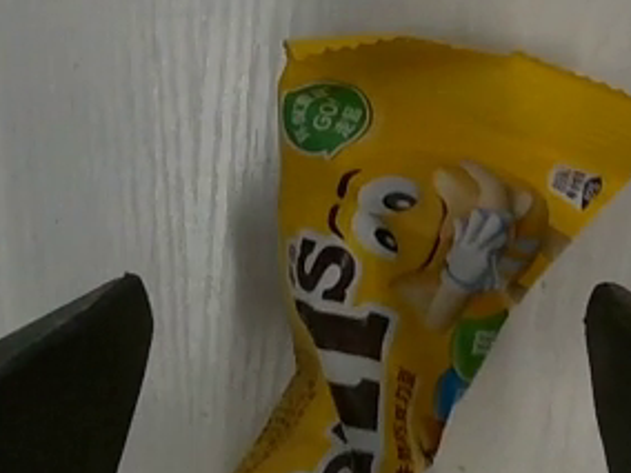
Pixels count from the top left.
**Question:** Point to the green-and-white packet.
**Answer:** I can't find the green-and-white packet in this picture.

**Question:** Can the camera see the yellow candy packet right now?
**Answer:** yes

